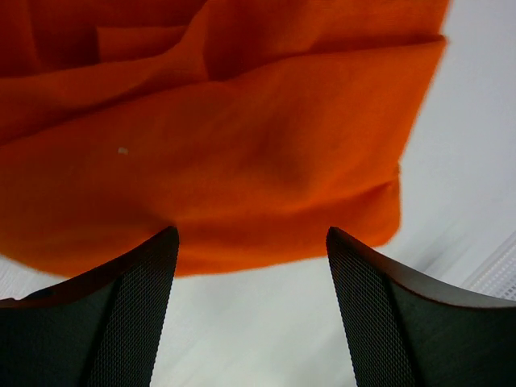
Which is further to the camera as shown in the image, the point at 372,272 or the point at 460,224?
the point at 460,224

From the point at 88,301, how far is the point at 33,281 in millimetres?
282

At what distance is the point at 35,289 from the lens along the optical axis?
0.29 metres

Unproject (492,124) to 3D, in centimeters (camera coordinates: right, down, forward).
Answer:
(34.6, -10.5, 46.4)

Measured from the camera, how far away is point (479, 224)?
2.015 ft

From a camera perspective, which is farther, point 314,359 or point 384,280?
point 314,359

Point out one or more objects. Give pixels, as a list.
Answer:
- orange t-shirt [242, 161]

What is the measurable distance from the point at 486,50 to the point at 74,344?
1.622ft

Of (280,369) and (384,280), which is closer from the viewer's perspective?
(384,280)

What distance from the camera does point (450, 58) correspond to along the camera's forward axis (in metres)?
0.36

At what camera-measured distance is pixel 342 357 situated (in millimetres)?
671

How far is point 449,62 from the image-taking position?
368mm

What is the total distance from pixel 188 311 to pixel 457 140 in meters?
0.44

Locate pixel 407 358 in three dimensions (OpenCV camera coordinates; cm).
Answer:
(3.5, 3.9, 7.4)

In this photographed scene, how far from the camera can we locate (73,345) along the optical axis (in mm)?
64

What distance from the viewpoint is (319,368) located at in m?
0.65

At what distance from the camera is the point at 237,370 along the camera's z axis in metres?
0.52

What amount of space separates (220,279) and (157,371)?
174mm
